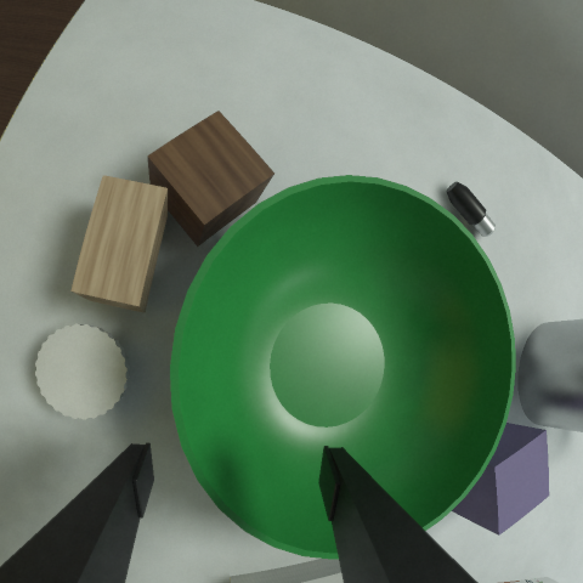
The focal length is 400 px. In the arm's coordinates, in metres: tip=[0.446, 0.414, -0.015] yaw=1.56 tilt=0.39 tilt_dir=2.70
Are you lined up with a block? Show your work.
Block: pixel (122, 244)
Going straight down, the gripper lands at: (222, 440)
Gap right in the image ~ -0.045 m
Gap up in the image ~ 0.081 m
Image right, in the arm's axes = (cos(yaw), sin(yaw)) = (cos(1.56), sin(1.56)) = (0.011, 1.000)
Image up, in the arm's axes = (-sin(yaw), cos(yaw)) = (-1.000, 0.011)
Move = gap right * image right + gap up * image up = -0.045 * (0.011, 1.000) + 0.081 * (-1.000, 0.011) = (-0.081, -0.044) m
Target = tip + move = (0.446, 0.414) + (-0.081, -0.044) = (0.365, 0.370) m
Length of the move = sqrt((-0.081)**2 + (-0.044)**2) = 0.092 m
Lined up (within 0.02 m)? 0.092 >= 0.02, so no
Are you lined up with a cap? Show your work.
Cap: pixel (81, 371)
Going straight down, the gripper lands at: (222, 440)
Gap right in the image ~ -0.064 m
Gap up in the image ~ 0.027 m
Image right, in the arm's axes = (cos(yaw), sin(yaw)) = (cos(1.56), sin(1.56)) = (0.011, 1.000)
Image up, in the arm's axes = (-sin(yaw), cos(yaw)) = (-1.000, 0.011)
Move = gap right * image right + gap up * image up = -0.064 * (0.011, 1.000) + 0.027 * (-1.000, 0.011) = (-0.028, -0.064) m
Target = tip + move = (0.446, 0.414) + (-0.028, -0.064) = (0.418, 0.350) m
Length of the move = sqrt((-0.028)**2 + (-0.064)**2) = 0.070 m
Lined up (within 0.02 m)? 0.070 >= 0.02, so no
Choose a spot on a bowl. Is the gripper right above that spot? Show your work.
Bowl: pixel (341, 357)
Going straight down, the gripper lands at: (222, 440)
Gap right in the image ~ 0.064 m
Gap up in the image ~ 0.036 m
Image right, in the arm's axes = (cos(yaw), sin(yaw)) = (cos(1.56), sin(1.56)) = (0.011, 1.000)
Image up, in the arm's axes = (-sin(yaw), cos(yaw)) = (-1.000, 0.011)
Move = gap right * image right + gap up * image up = 0.064 * (0.011, 1.000) + 0.036 * (-1.000, 0.011) = (-0.035, 0.064) m
Target = tip + move = (0.446, 0.414) + (-0.035, 0.064) = (0.411, 0.478) m
Length of the move = sqrt((-0.035)**2 + 0.064**2) = 0.073 m
Lined up (within 0.02 m)? 0.073 >= 0.02, so no
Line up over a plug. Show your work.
Plug: pixel (470, 208)
Going straight down, the gripper lands at: (222, 440)
Gap right in the image ~ 0.153 m
Gap up in the image ~ 0.126 m
Image right, in the arm's axes = (cos(yaw), sin(yaw)) = (cos(1.56), sin(1.56)) = (0.011, 1.000)
Image up, in the arm's axes = (-sin(yaw), cos(yaw)) = (-1.000, 0.011)
Move = gap right * image right + gap up * image up = 0.153 * (0.011, 1.000) + 0.126 * (-1.000, 0.011) = (-0.124, 0.154) m
Target = tip + move = (0.446, 0.414) + (-0.124, 0.154) = (0.322, 0.568) m
Length of the move = sqrt((-0.124)**2 + 0.154**2) = 0.198 m
Already lined up (within 0.02 m)? 0.198 >= 0.02, so no
